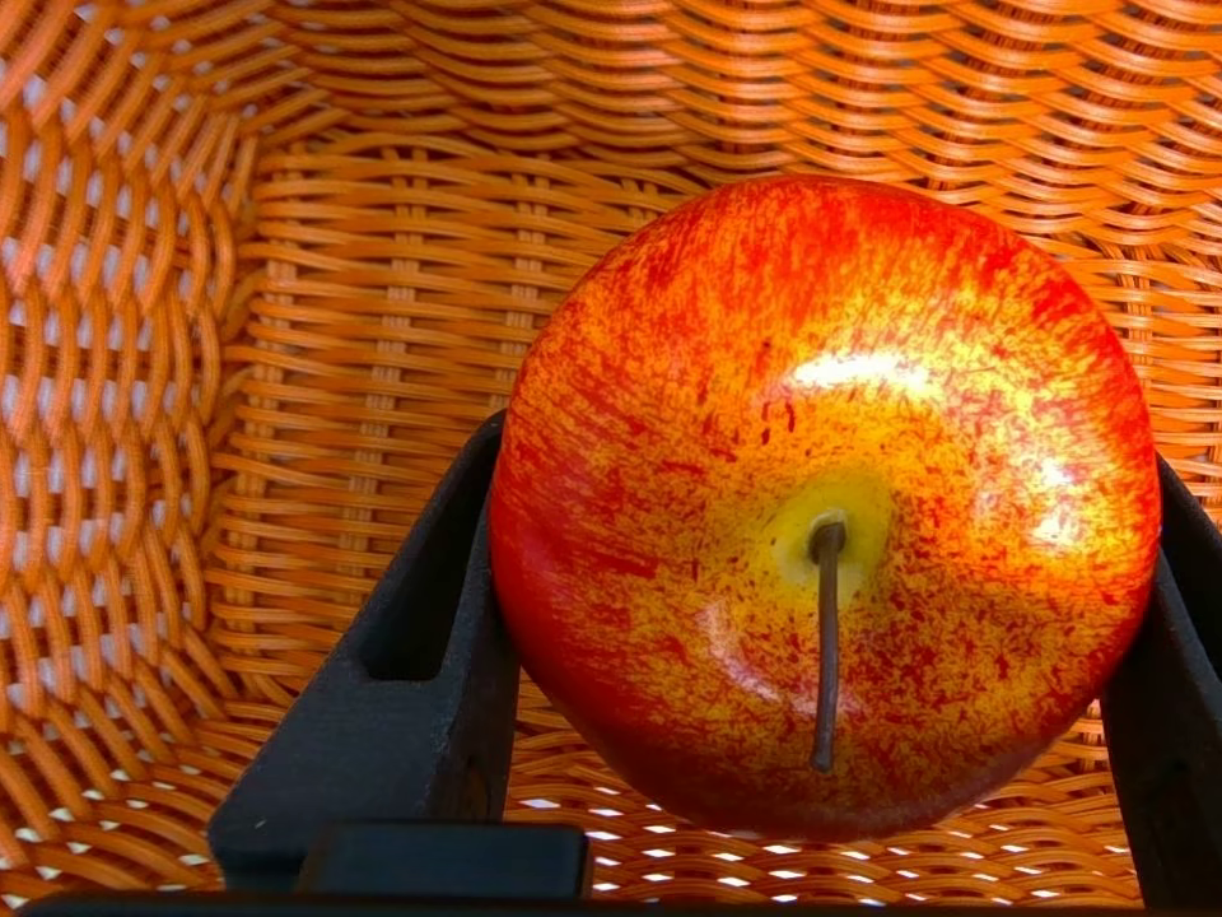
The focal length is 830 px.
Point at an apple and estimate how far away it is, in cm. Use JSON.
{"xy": [825, 371], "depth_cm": 7.4}
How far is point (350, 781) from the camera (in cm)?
6.5
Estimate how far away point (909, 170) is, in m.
0.165
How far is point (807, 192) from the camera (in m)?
0.081
